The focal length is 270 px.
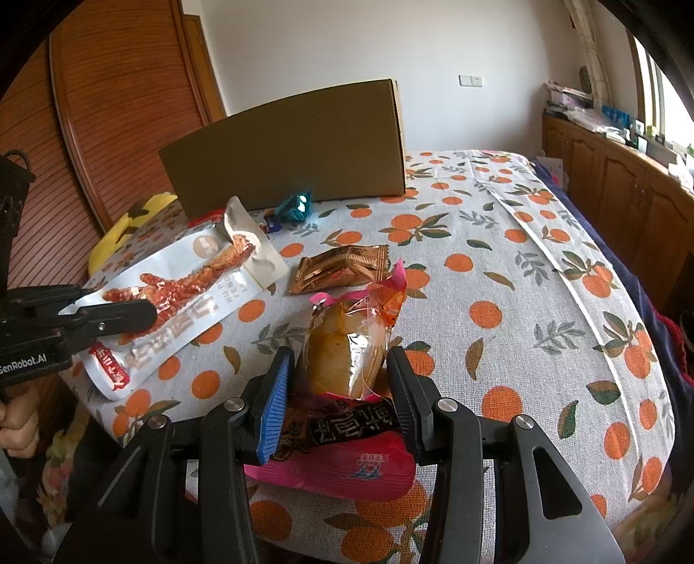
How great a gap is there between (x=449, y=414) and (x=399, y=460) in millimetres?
29

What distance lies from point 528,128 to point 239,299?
229.2 centimetres

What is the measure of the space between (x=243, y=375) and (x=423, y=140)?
2098 millimetres

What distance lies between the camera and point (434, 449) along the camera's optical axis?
6.2cm

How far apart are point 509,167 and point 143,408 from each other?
1.542ft

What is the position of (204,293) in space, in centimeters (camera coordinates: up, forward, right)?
(-0.4, 16.2, -9.0)

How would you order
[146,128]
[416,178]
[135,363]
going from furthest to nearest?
[146,128] → [416,178] → [135,363]

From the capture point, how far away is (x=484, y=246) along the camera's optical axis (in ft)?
0.585

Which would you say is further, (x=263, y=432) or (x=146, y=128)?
(x=146, y=128)

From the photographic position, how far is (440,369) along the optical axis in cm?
11.8

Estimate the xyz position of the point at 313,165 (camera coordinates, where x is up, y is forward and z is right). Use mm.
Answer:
(126, 255, -27)

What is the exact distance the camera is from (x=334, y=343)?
0.334ft

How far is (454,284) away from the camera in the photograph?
6.17 inches

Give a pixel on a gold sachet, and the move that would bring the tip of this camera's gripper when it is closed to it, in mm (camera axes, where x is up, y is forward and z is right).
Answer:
(343, 267), offset (49, 39, 1)

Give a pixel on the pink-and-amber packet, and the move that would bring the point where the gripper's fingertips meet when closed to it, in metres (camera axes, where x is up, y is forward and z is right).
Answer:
[347, 347], offset (0.013, -0.029, 0.002)

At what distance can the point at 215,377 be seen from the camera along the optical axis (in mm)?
138

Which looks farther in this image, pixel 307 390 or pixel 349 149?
pixel 349 149

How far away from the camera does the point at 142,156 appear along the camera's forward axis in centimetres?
69.9

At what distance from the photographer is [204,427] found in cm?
6.3
